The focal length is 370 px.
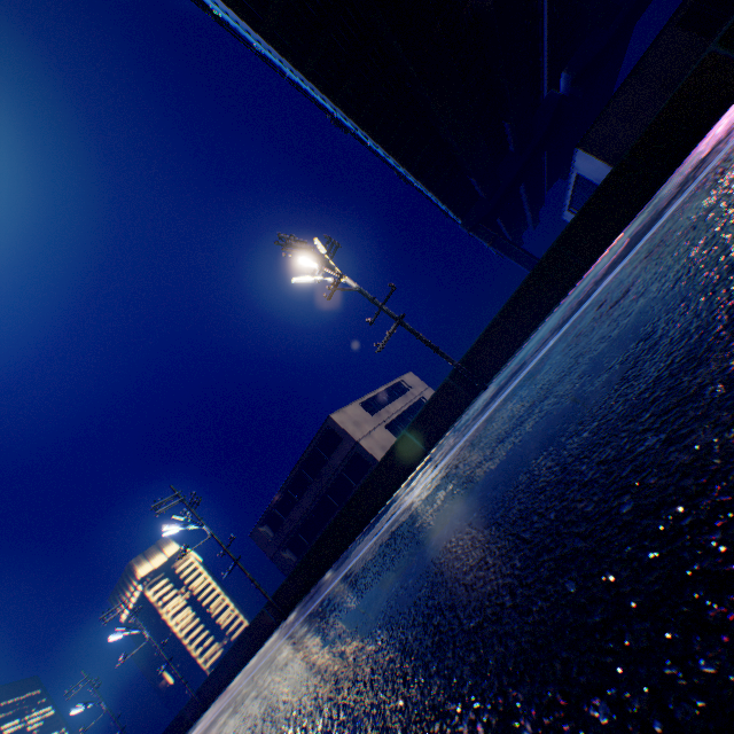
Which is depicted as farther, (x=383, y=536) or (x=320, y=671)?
(x=383, y=536)

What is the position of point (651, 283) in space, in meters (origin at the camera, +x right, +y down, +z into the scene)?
(1.83, -0.53, 2.36)

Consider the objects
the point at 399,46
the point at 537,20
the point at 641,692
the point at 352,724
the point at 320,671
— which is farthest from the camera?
the point at 537,20

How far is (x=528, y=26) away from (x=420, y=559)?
38989mm

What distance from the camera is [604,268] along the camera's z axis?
20.9 ft

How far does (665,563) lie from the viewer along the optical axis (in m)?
0.65

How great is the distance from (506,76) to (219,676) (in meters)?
45.1

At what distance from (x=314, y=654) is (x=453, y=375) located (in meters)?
11.2

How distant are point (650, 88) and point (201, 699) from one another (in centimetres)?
4397

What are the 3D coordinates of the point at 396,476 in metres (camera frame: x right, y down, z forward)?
(1.22, 4.56, 15.29)

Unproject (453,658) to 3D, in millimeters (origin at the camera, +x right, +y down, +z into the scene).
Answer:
(247, 834, 1049)

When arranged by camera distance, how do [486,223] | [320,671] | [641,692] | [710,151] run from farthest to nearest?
1. [486,223]
2. [710,151]
3. [320,671]
4. [641,692]

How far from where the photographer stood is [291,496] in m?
32.0

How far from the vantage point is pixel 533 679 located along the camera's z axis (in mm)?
719

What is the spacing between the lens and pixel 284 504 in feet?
109

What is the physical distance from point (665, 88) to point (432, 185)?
1791 cm

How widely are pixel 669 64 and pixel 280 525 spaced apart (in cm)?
3943

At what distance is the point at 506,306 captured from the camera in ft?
40.6

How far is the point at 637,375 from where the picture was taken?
1419 mm

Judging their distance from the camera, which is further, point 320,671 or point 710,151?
point 710,151

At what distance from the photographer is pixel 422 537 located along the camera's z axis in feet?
9.25

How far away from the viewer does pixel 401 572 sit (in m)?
2.52

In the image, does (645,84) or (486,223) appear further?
(486,223)
